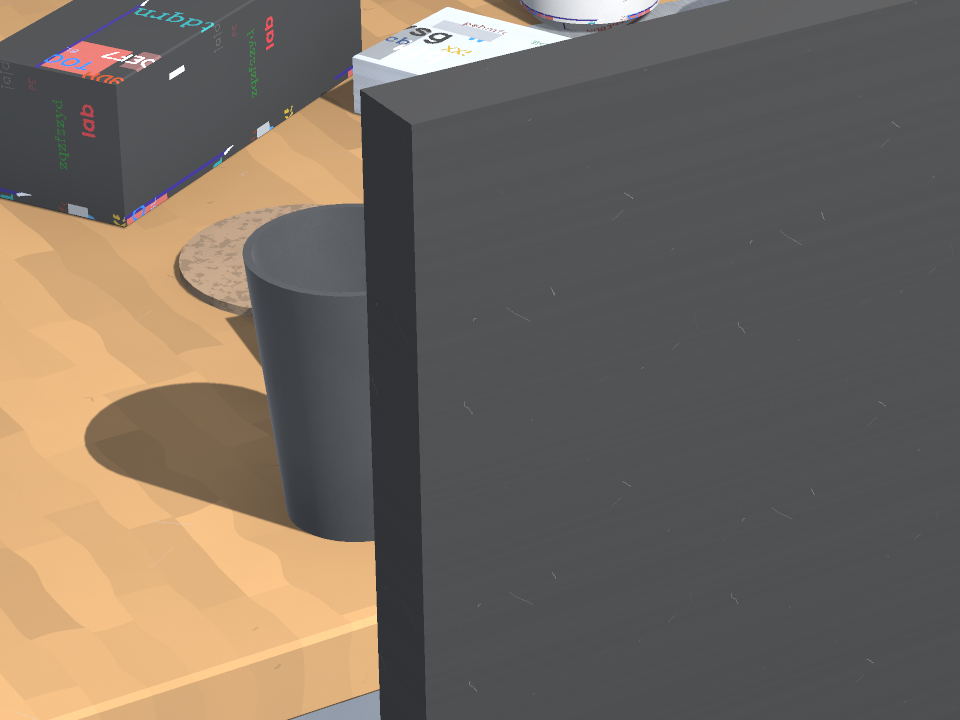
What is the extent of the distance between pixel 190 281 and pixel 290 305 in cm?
22.5

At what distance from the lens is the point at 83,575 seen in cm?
114.4

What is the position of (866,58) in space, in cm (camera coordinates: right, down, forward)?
(7.8, -6.1, 68.7)

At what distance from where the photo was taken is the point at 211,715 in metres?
1.098

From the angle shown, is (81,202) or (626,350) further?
(81,202)

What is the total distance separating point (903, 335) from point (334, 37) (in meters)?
0.806

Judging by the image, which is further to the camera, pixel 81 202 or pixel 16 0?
pixel 16 0

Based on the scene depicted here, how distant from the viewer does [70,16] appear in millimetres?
1420

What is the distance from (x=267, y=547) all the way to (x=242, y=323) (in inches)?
6.71

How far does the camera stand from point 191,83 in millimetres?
1406

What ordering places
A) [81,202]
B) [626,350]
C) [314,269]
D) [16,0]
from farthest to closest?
[16,0] → [81,202] → [314,269] → [626,350]

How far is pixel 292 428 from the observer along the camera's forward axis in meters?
1.145

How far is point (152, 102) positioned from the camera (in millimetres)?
1383

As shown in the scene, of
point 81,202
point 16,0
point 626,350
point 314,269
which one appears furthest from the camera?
point 16,0

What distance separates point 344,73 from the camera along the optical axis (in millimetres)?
1518

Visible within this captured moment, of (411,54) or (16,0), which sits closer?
(411,54)

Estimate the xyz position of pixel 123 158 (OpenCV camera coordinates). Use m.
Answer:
(-0.144, -0.082, 1.373)

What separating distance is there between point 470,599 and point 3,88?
2.430 ft

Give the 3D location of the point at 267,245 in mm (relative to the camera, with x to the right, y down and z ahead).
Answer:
(-72, -39, 1154)

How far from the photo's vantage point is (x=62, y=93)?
1372 millimetres

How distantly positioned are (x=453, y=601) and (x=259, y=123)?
2.604 ft

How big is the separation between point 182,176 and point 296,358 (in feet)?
1.006

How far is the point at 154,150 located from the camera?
1.392 m
